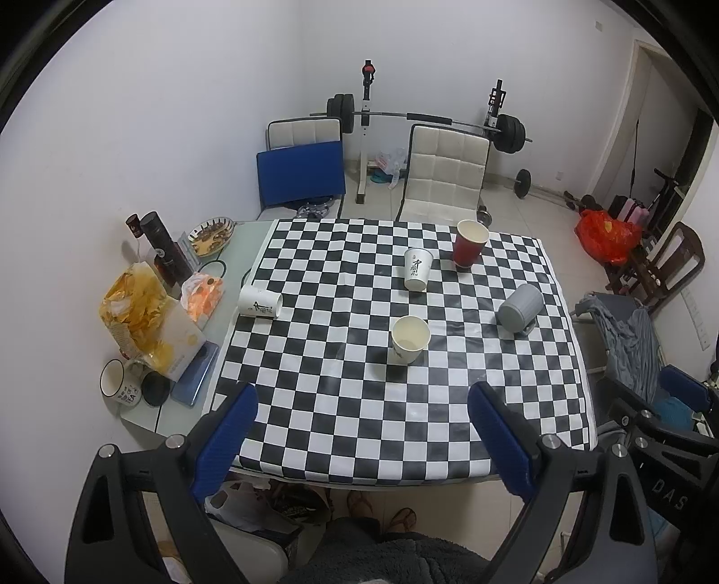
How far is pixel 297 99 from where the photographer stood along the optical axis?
1.510 m

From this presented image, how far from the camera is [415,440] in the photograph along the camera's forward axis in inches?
18.10

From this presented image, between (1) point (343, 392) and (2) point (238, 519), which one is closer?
(1) point (343, 392)

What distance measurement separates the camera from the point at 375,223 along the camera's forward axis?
0.797 meters

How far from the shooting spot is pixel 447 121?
1.617 m

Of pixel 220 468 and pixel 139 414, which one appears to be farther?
pixel 139 414

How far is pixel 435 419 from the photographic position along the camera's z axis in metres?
0.481

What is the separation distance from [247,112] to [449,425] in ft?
4.524

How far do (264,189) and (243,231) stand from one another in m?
0.609

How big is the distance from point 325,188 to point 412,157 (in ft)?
1.552

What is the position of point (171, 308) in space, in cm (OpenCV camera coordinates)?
(-37.2, 0.8, 45.1)

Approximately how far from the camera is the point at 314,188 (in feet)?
4.356

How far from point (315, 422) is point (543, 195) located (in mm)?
2989

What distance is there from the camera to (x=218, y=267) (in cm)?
71.2

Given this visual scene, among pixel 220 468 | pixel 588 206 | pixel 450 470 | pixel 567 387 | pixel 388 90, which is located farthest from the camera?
pixel 588 206

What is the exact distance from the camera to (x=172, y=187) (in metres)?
0.625

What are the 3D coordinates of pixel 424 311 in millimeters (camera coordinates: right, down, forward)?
(147, 16, 623)

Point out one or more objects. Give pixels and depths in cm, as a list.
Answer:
- tipped white paper cup (259, 303): 57.2 cm
